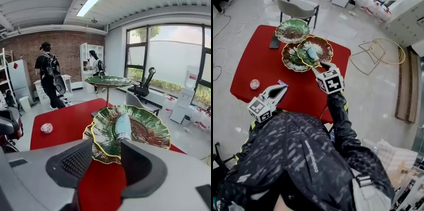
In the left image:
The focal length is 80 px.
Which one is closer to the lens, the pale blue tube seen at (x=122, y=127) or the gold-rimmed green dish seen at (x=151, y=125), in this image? pale blue tube
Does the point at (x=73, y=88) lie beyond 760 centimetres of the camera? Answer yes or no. no
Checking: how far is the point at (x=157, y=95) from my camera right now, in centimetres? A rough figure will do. 212
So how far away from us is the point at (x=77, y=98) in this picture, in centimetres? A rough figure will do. 267
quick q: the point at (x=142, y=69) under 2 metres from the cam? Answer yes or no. no
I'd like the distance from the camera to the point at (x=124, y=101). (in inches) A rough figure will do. 99
